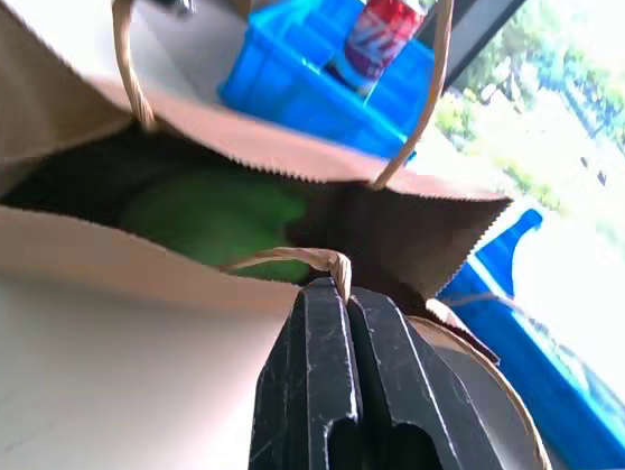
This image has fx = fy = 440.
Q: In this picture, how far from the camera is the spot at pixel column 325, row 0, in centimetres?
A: 51.4 centimetres
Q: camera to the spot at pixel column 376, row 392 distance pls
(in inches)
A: 2.4 inches
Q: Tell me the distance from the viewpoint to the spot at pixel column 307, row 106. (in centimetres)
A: 34.7 centimetres
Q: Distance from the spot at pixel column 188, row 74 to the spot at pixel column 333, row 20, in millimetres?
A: 214 millimetres
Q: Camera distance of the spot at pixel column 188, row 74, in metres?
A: 0.387 metres
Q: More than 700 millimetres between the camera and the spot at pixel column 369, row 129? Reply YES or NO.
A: NO
